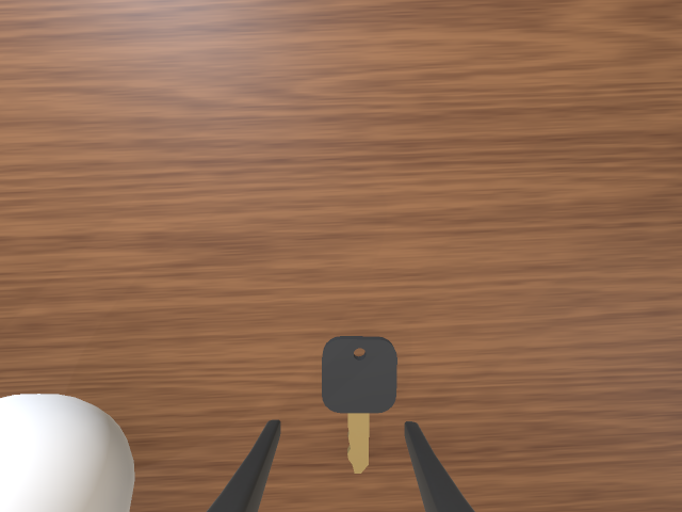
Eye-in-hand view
Prompt: Measure how far the key is from the gripper's fingertips. I need it in centimetres. Answer in JSON.
Response: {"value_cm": 1.6}

